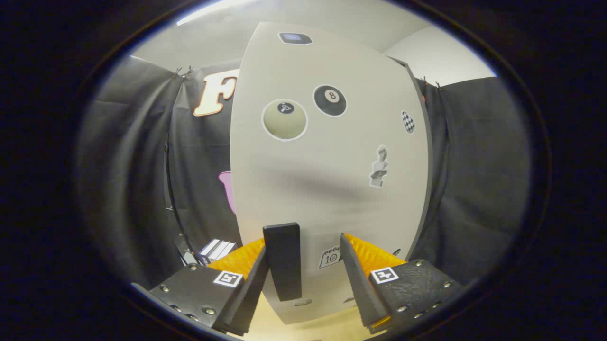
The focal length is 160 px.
1. Of pixel column 294, row 102 and pixel column 202, row 94, which lies nearer to the camera?
Pixel column 294, row 102.
2. In this picture, how far from the camera is pixel column 218, row 76? Spell it out.
Forty-five centimetres.
3. dist pixel column 372, row 263 to pixel column 202, row 94? Spell it out.
Seventy-seven centimetres.
4. Work out how far pixel column 326, row 153 is from the camera's viewpoint. Spell it out.
Fourteen centimetres.
5. Less than 15 centimetres from the camera: is that where pixel column 372, row 263 is?
Yes.
6. Quick one: pixel column 206, row 108 or pixel column 291, row 151, which is farther out from the camera?
Pixel column 206, row 108.
